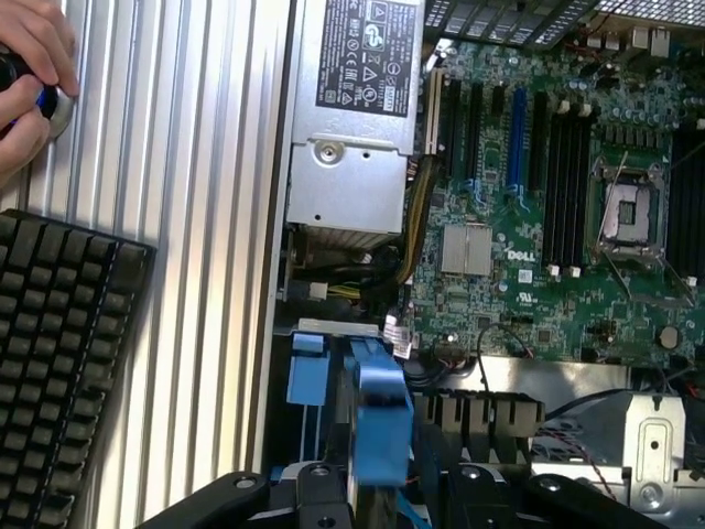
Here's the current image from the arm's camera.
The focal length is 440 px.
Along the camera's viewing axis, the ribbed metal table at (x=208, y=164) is 39 cm out.
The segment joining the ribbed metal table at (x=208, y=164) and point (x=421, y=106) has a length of 20 cm.
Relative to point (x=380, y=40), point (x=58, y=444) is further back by 11 cm.
